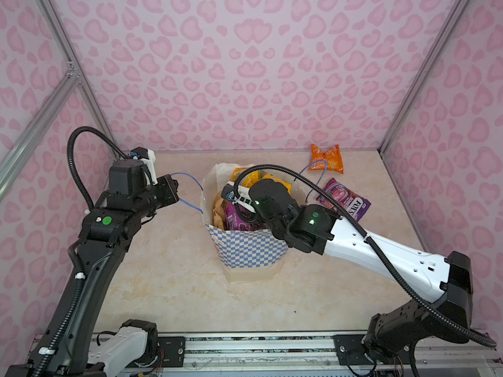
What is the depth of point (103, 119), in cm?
110.5
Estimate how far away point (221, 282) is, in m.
0.872
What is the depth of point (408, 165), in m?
1.118
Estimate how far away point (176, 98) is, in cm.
106.1
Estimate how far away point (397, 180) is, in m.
1.183
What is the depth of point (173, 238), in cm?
96.6
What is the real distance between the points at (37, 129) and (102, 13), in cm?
39.5
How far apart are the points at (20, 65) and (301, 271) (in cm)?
99.0
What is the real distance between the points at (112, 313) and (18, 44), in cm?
77.6
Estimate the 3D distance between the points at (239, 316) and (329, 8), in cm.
95.5
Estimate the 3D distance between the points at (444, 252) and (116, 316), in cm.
107.0
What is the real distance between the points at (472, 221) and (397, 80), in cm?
53.3
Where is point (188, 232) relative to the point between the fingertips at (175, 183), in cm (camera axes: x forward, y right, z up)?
25.0, -0.9, -18.0
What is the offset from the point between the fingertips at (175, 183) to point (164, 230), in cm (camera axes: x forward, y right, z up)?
25.5, -9.3, -17.3
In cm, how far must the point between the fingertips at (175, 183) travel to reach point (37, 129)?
39.5
